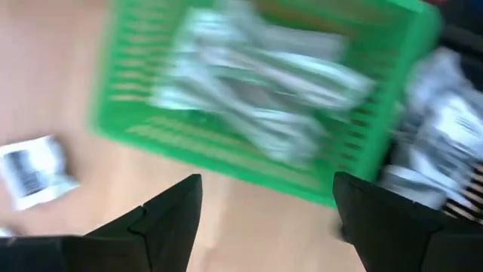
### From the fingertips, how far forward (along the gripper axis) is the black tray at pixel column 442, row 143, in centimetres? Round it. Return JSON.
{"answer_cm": 5}

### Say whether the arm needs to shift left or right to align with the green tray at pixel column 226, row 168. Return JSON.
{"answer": "left"}

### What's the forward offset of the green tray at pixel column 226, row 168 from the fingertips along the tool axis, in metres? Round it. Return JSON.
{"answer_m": 0.02}

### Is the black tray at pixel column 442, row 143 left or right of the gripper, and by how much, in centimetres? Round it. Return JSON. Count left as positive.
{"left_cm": -12}

